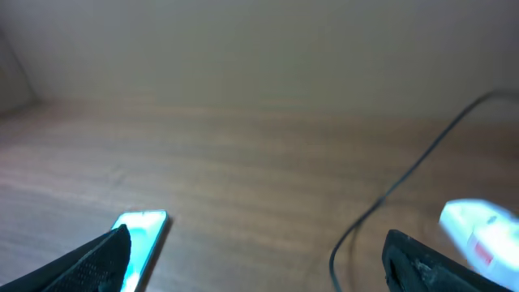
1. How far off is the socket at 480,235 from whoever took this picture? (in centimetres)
The camera is 22.9 cm from the socket at 480,235.
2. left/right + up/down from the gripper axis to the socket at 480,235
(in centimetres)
Aligning the claw with the socket at 480,235 in the tool frame takes 19.6 cm right and 9.6 cm down.
